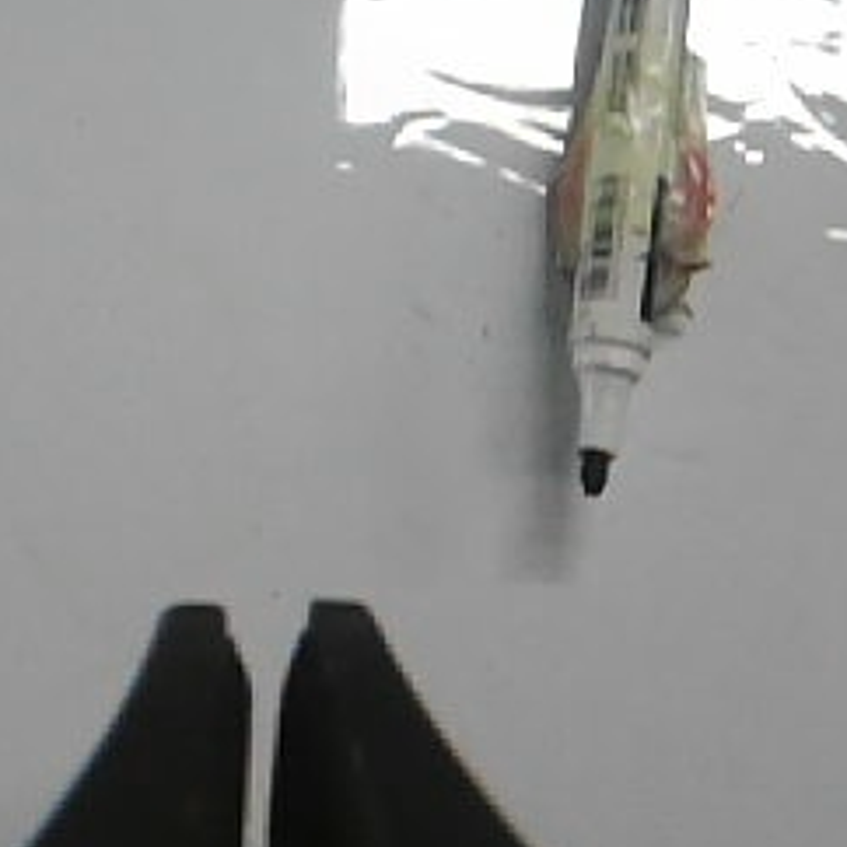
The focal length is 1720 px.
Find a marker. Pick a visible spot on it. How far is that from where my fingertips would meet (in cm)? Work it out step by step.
Where the fingertips would meet: at (258, 728), depth ≈ 11.6 cm
Marker: at (631, 169), depth ≈ 31.2 cm
Ahead = object depth − fingertip depth = 31.2 − 11.6 = 19.6 cm
Right of the fingertips ≈ 6.7 cm
Down from the fingertips ≈ -4.5 cm
Straight-line distance = √(ahead² + right² + down²) = √(19.6² + 6.7² + (-4.5)²) = 21.2 cm
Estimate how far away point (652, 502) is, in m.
0.317
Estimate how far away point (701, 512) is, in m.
0.317
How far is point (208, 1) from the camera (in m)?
0.355
